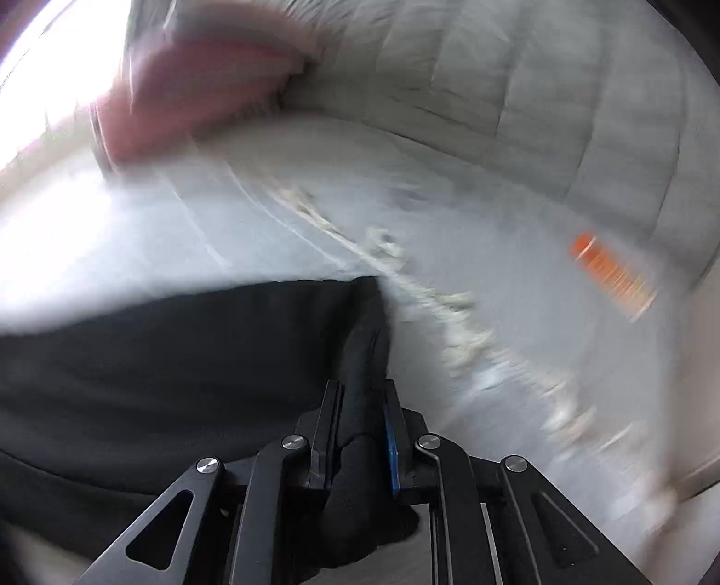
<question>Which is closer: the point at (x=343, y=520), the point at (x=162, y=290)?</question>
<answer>The point at (x=343, y=520).</answer>
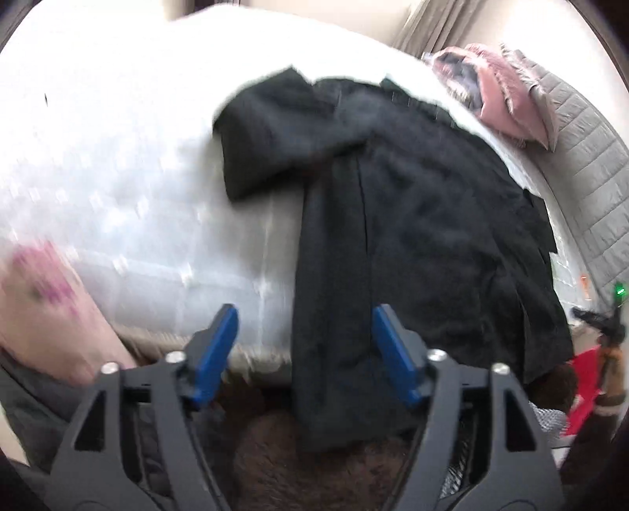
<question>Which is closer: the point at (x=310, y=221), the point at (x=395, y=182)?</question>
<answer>The point at (x=310, y=221).</answer>
